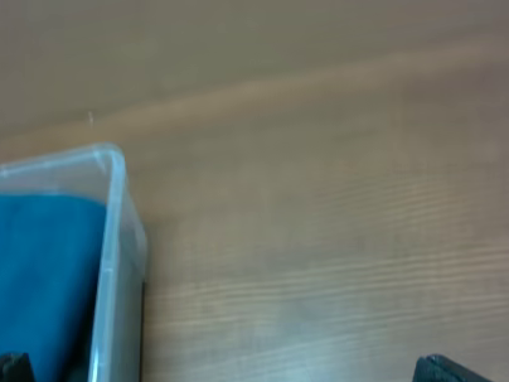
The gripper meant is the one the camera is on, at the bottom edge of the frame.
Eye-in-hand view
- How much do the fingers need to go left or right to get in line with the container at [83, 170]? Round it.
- Left 16 centimeters.
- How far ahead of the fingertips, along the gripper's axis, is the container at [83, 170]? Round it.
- 37 centimeters.
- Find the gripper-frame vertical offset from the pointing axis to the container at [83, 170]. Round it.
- Down 6 centimeters.
